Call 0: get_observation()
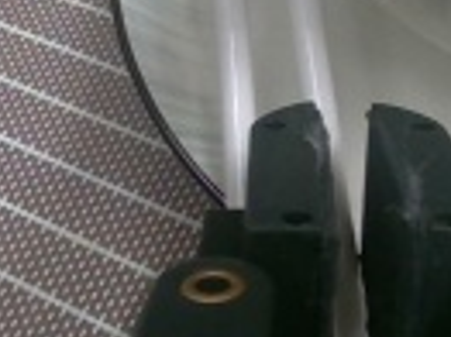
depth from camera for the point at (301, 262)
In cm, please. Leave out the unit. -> 7.8
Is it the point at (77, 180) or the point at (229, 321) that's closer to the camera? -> point at (229, 321)
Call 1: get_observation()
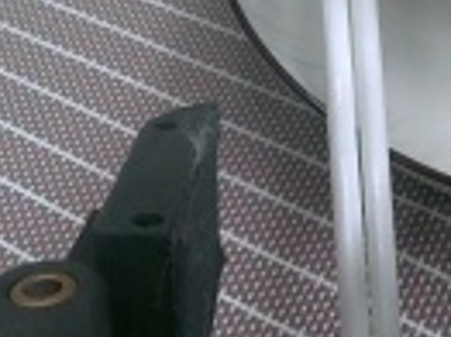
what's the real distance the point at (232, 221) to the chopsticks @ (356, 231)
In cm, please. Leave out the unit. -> 6.0
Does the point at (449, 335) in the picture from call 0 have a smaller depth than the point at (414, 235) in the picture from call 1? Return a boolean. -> true
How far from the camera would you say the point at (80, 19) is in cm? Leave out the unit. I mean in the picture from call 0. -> 17.8
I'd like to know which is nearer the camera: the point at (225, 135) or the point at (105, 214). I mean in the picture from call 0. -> point at (225, 135)
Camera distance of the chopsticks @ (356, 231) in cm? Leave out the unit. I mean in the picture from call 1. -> 11.0
